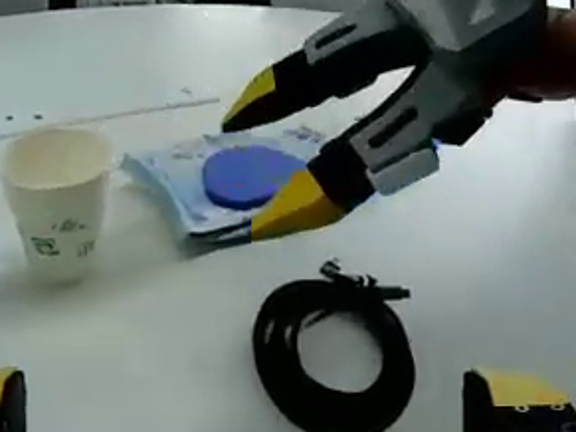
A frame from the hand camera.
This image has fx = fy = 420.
Prompt: Please report the distance between the lens and point 303,159.
Response: It's roughly 41.3cm from the lens.

Prompt: What's farther from the viewpoint: the white table seen at 145,389 or point 343,260?
Response: Point 343,260 is further.

Prompt: At what distance from the camera does point 458,333 appear?
Response: Its depth is about 28.1cm.

Prompt: Which is nearer to the camera, would you say: point 212,42 or point 408,345?
Response: Point 408,345, it seems.

Prompt: Identify whichever of point 410,167 and point 264,64 lies farther from the camera.
Response: Probably point 264,64.

Prompt: Between the white table seen at 145,389 and point 458,333, how far is it?
Response: Estimated: 21.4cm.

Prompt: Find the real distance, not the image one, between point 212,42 and point 410,167.
Response: It comes to 60.9cm.

